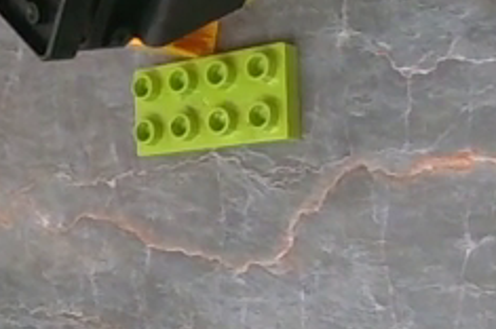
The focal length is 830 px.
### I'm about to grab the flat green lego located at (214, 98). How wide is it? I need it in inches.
1.2 in

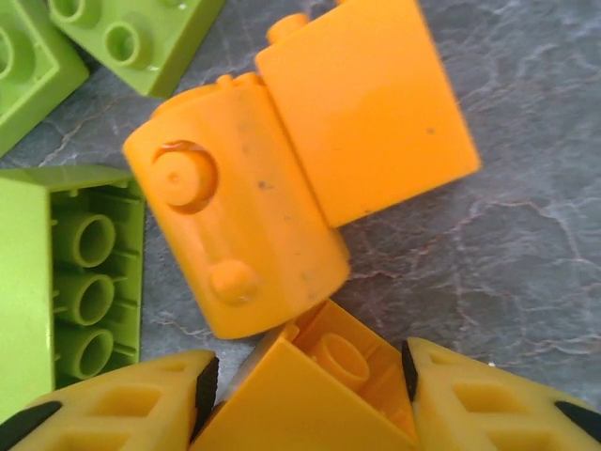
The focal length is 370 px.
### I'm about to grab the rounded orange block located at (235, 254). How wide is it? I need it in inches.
1.2 in

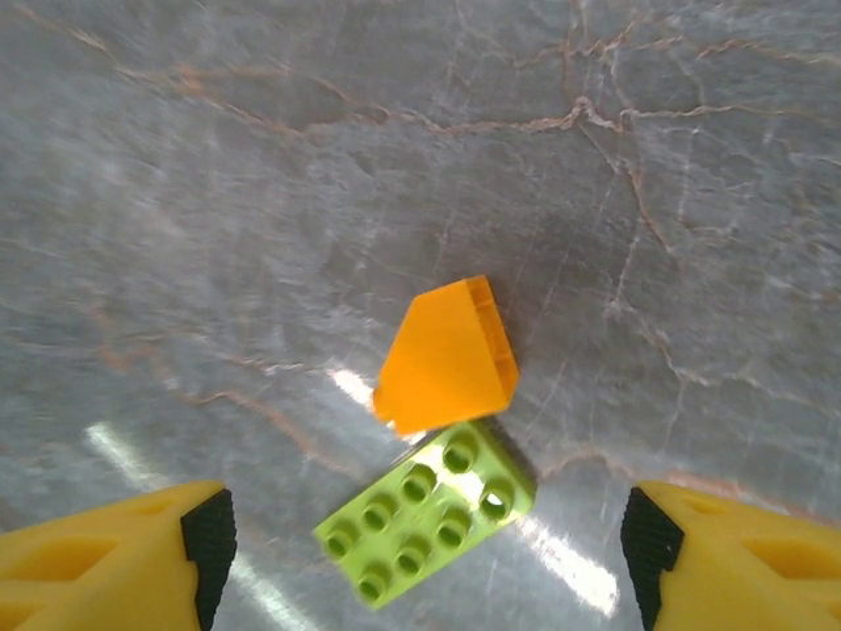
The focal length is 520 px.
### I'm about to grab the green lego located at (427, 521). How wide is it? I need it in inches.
1.2 in

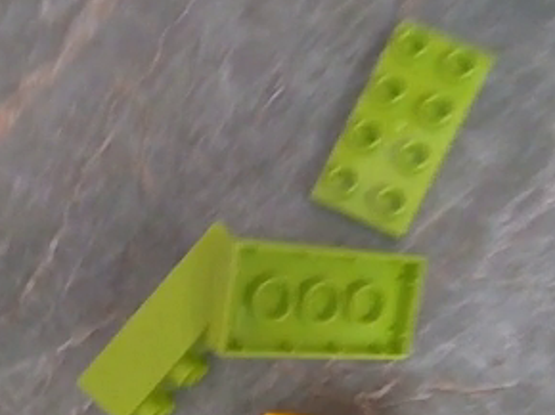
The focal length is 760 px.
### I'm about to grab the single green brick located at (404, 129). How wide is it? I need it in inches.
1.2 in

